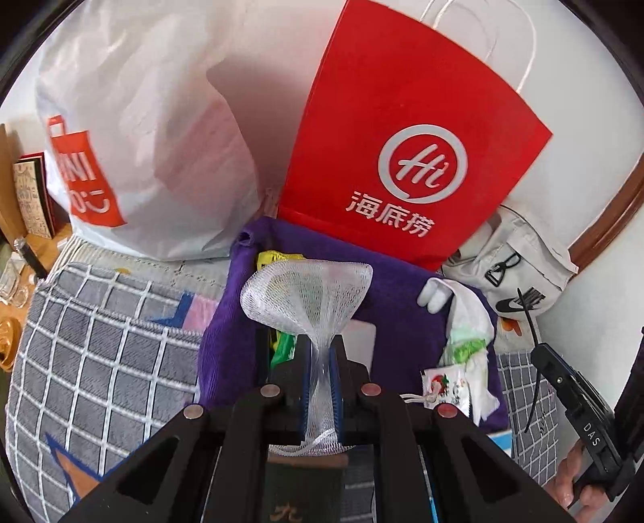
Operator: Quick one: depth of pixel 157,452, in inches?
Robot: 1.7 in.
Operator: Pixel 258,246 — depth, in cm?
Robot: 23.6 cm.
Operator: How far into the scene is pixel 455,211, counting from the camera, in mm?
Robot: 227 mm.
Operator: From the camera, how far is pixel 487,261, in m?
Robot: 0.302 m.
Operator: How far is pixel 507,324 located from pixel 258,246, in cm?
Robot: 46.2 cm.
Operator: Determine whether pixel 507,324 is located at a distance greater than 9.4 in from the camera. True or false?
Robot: True.
